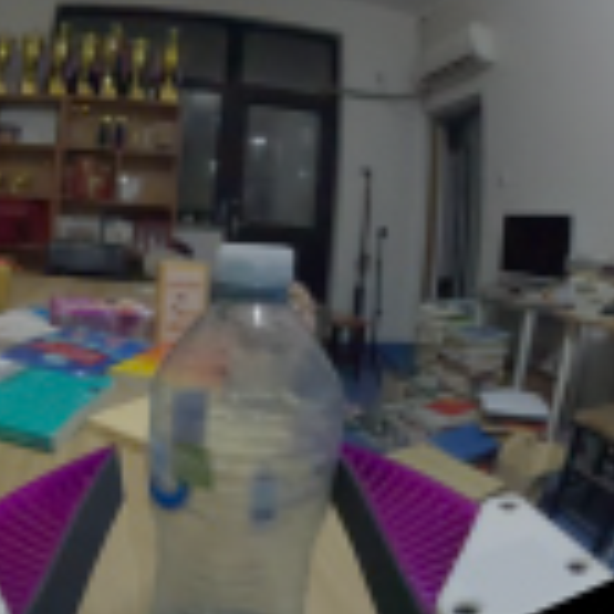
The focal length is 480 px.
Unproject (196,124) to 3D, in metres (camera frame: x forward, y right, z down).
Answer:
(3.289, -0.782, -1.332)

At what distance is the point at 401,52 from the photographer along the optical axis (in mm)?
3674

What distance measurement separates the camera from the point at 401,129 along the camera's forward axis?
3780mm

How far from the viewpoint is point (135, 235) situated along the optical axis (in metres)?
3.05

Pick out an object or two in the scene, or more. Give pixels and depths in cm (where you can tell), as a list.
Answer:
- clear plastic bottle (240,467)
- teal book (19,406): 41.7 cm

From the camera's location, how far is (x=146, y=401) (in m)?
0.52

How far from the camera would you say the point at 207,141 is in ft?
10.94

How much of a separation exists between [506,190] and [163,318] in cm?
258.4

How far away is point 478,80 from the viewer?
296.0 cm

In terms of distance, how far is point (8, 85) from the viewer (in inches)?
102.28

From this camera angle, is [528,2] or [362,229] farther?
[362,229]

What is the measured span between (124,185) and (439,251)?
8.199 feet

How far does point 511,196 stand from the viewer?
273.1 cm

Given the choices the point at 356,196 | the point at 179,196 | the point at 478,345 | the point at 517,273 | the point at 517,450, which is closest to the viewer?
the point at 517,450

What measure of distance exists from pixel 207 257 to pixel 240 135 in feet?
3.11

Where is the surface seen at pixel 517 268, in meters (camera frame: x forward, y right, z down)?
(2.645, 1.247, -0.199)

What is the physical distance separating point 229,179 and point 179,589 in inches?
137.84

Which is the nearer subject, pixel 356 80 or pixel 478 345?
pixel 478 345
